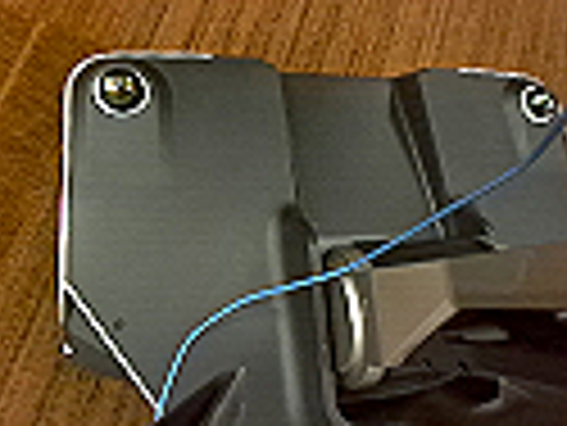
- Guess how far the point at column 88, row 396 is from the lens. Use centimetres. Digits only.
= 62.6
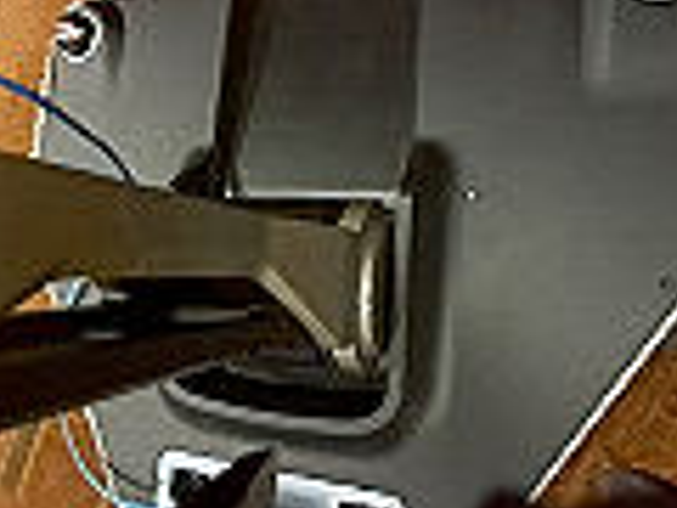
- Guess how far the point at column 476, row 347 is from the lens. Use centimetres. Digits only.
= 37.6
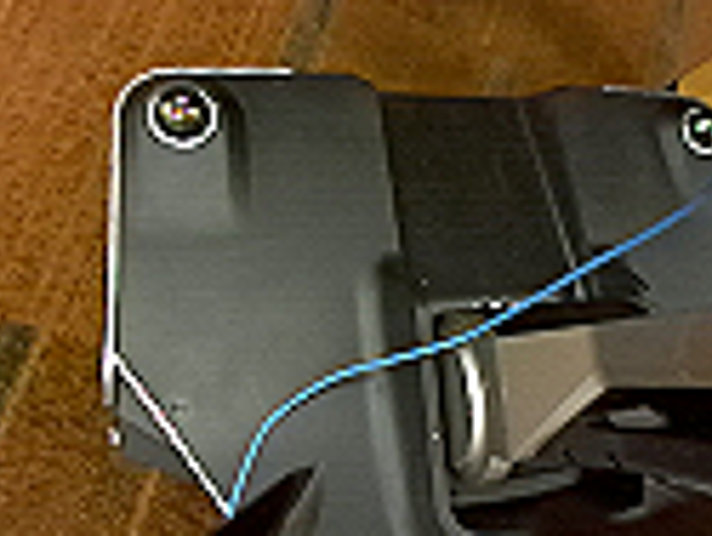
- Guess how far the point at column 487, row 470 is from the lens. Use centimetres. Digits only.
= 37.6
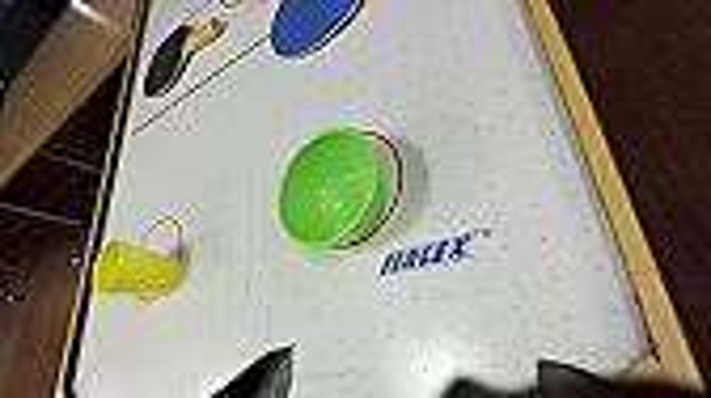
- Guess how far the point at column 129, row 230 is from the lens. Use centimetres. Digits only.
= 63.9
